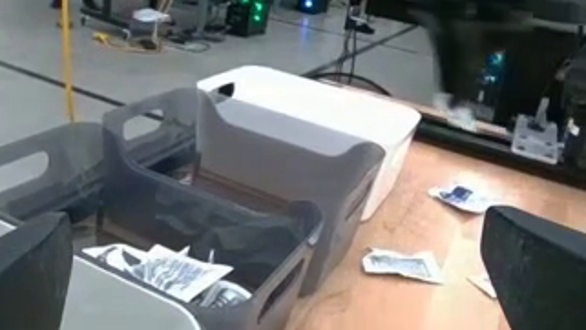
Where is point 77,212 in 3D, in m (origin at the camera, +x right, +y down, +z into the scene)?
(-0.153, 0.034, 0.405)

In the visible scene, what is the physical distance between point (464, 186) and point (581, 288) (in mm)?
570

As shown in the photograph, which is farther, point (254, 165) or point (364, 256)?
point (254, 165)

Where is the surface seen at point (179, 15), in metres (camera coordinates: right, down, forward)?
(-0.834, -1.095, 4.203)

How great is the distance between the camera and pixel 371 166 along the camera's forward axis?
1.432 ft

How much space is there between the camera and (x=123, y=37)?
3.871 meters

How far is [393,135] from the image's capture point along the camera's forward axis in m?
0.523

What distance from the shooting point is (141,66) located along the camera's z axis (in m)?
3.317

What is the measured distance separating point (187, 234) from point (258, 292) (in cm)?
13.1

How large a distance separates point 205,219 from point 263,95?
242 millimetres

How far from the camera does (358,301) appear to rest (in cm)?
41.5

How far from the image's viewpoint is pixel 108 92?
283.1 centimetres

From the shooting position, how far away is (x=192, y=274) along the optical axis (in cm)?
33.6

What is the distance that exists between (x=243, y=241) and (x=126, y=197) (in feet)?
0.306

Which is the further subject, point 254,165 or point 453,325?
point 254,165

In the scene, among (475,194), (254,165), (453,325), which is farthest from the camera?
(475,194)

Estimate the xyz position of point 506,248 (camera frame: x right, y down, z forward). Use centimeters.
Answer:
(3.5, 1.4, 10.5)

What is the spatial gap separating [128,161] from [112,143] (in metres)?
0.018

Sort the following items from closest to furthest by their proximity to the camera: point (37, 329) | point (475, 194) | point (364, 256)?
point (37, 329), point (364, 256), point (475, 194)

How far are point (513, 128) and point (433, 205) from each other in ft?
1.142

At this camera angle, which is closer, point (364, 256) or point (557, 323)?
point (557, 323)

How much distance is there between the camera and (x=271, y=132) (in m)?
0.515

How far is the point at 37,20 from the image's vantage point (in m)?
3.811
